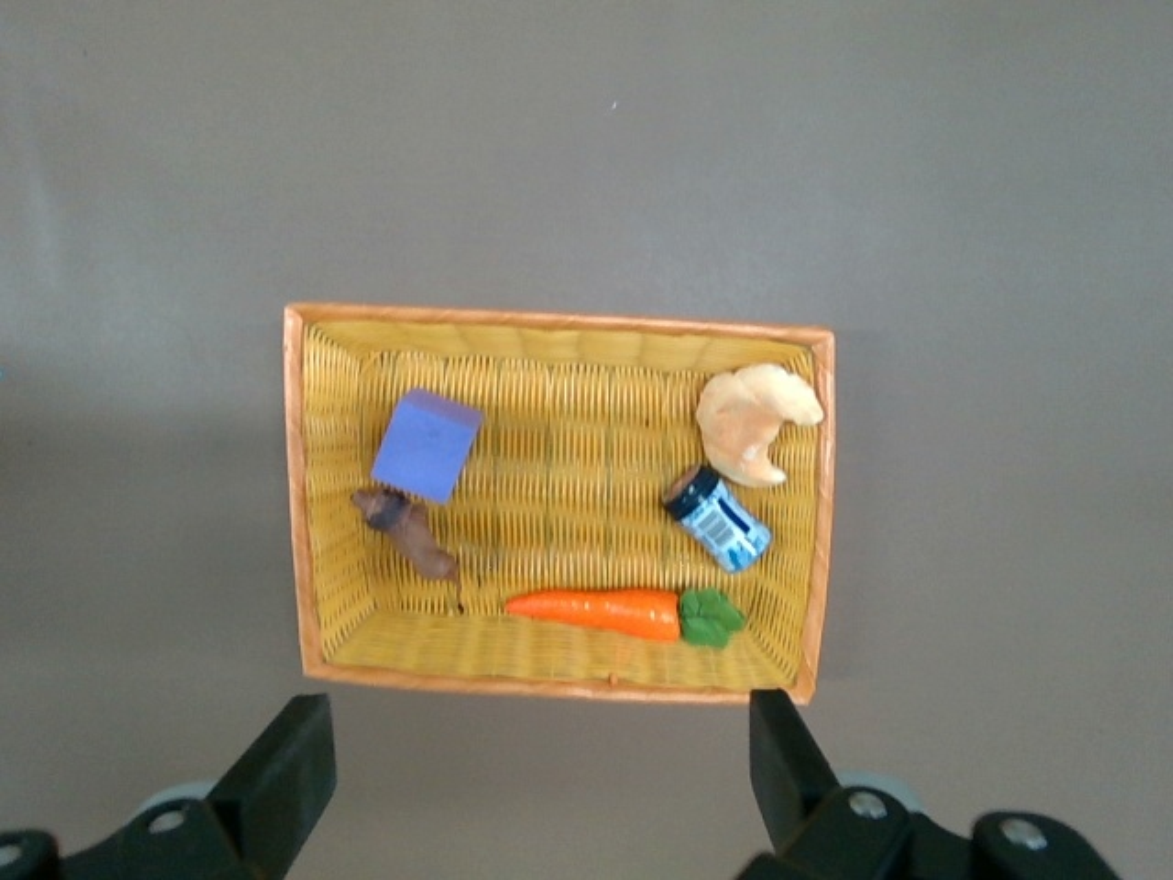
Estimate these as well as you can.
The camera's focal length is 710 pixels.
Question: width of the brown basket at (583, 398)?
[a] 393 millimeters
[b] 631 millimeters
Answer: [a]

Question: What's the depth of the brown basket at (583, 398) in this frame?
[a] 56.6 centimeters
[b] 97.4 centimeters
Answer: [a]

